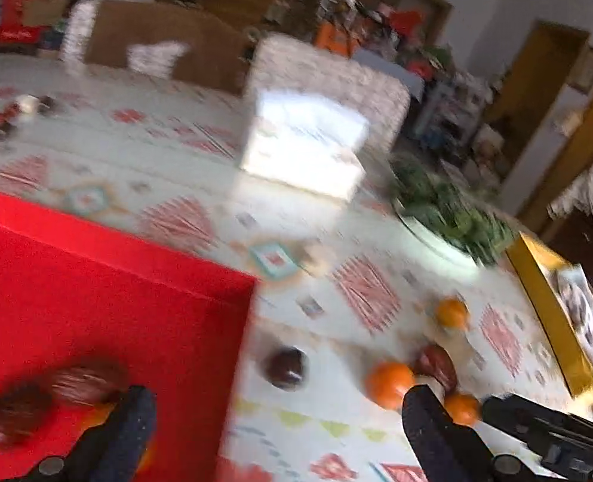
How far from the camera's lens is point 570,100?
6.982 feet

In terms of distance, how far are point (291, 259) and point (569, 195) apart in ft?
6.004

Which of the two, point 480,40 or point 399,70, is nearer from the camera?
point 399,70

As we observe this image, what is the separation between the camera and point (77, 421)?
0.495 feet

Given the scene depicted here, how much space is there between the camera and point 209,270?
238 millimetres

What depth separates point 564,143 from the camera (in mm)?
2137

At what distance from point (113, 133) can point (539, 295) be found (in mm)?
611

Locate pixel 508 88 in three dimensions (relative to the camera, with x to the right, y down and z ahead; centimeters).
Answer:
(212.3, -160.0, 304.3)

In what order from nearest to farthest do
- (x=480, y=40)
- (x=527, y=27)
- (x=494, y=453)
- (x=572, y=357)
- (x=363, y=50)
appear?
1. (x=494, y=453)
2. (x=572, y=357)
3. (x=363, y=50)
4. (x=527, y=27)
5. (x=480, y=40)

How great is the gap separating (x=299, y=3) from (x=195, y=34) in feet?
9.010

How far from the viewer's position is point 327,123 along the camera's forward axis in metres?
0.419

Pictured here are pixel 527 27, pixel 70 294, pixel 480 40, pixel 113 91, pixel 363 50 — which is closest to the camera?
pixel 70 294

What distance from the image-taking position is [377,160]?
627 mm

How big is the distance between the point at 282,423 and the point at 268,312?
0.288 feet

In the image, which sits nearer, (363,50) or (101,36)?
(101,36)

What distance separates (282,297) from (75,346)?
0.520 ft

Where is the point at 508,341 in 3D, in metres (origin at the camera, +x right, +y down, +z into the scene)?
(0.246, 0.107, 0.362)

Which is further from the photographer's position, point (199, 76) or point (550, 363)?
point (199, 76)

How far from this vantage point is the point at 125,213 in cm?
29.5

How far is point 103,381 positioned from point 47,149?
30.1cm

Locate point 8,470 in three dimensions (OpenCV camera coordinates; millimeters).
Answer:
(-143, 108, 112)

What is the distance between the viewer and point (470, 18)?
3.511 m

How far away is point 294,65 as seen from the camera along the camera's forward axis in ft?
2.655
